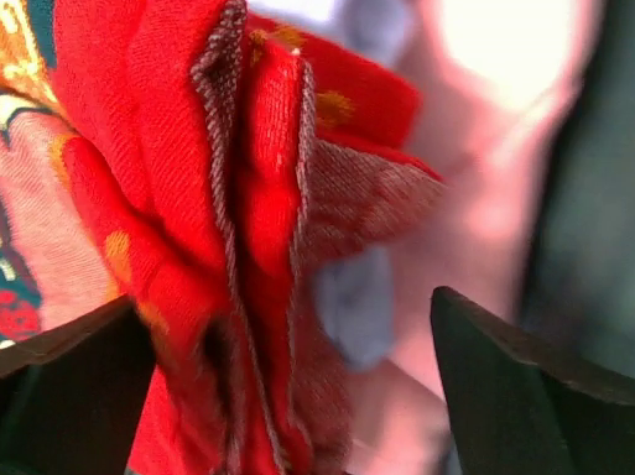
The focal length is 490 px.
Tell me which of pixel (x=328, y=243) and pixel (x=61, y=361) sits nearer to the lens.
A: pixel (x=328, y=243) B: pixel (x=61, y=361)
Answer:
B
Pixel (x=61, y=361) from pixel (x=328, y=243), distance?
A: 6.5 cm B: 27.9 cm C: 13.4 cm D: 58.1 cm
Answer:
A
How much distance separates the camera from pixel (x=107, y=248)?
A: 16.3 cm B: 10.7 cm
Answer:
B
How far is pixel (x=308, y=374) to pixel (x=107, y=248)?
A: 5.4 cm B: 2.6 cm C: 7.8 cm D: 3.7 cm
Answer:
C
